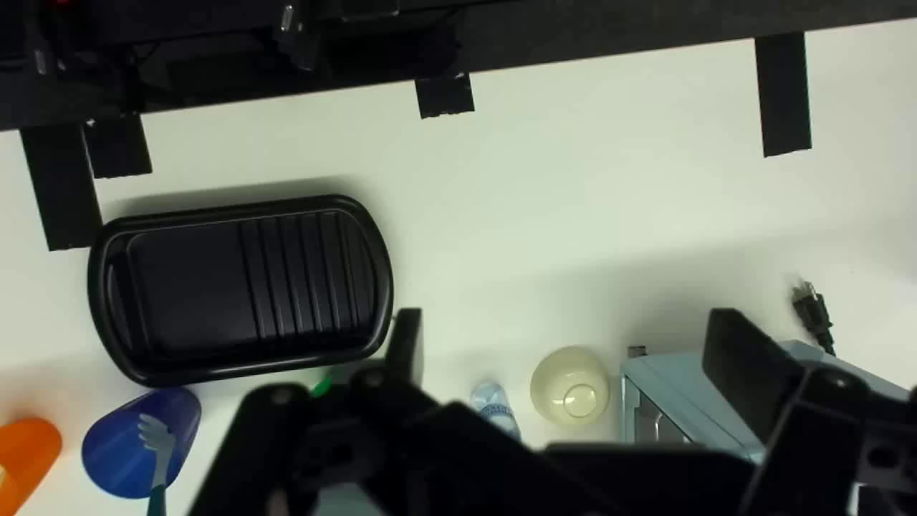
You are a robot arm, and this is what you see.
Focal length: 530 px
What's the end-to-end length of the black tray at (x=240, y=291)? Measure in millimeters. 256 mm
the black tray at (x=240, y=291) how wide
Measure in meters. 0.151 m
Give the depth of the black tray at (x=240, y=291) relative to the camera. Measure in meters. 0.487 m
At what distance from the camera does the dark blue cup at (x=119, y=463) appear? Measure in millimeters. 452 mm
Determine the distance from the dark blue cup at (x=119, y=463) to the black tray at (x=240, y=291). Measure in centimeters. 17.4 cm
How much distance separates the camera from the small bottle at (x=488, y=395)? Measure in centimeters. 50.2 cm
